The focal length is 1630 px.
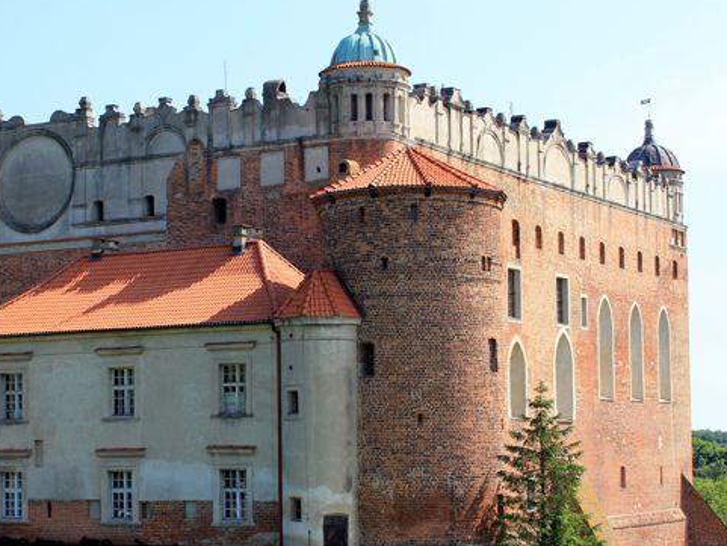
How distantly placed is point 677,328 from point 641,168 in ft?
21.6

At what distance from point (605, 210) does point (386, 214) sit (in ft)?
69.5

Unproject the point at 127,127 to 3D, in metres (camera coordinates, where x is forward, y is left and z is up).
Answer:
(50.41, 7.31, 4.50)

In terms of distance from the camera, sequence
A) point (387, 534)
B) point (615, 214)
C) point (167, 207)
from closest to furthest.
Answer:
point (387, 534)
point (167, 207)
point (615, 214)

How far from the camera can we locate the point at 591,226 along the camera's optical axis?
57.5 metres

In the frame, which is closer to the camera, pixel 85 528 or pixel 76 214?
pixel 85 528

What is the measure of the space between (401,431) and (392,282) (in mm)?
3591

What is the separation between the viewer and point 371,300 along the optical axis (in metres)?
39.4

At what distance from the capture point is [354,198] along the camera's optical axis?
39874 mm

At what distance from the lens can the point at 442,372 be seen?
39021 mm

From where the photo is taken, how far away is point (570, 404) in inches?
2102

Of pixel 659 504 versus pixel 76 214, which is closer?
pixel 76 214

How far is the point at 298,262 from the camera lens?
150 feet

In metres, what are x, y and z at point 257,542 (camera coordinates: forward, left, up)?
(38.98, 2.54, -6.46)

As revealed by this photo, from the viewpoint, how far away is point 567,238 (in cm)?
5490

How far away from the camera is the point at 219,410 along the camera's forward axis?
40.0 metres

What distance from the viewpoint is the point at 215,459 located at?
39905 millimetres

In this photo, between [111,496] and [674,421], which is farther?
[674,421]

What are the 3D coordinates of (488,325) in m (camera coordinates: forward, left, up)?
(39.97, -3.06, -1.29)

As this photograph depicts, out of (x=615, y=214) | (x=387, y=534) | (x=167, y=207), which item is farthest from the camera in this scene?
(x=615, y=214)

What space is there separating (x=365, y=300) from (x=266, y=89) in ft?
33.6

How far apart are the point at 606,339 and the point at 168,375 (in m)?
22.1

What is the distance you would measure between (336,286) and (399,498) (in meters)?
5.29
